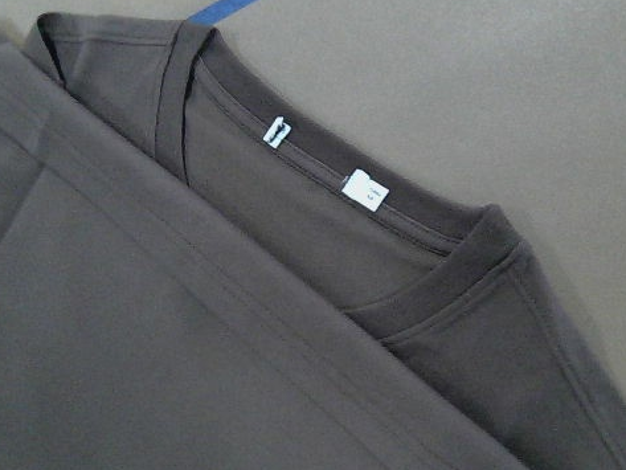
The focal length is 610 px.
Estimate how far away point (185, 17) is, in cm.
31.6
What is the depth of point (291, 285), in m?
0.291
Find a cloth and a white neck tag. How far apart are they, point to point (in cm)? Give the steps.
Cloth: at (208, 368), depth ≈ 30.7 cm
White neck tag: at (361, 187), depth ≈ 28.5 cm
Gap across the image ≈ 11.7 cm
Depth gap = 30.7 − 28.5 = 2.2 cm
Total distance = √(gap across the image² + depth gap²) = √(11.7² + 2.2²) = 11.9 cm
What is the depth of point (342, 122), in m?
0.290
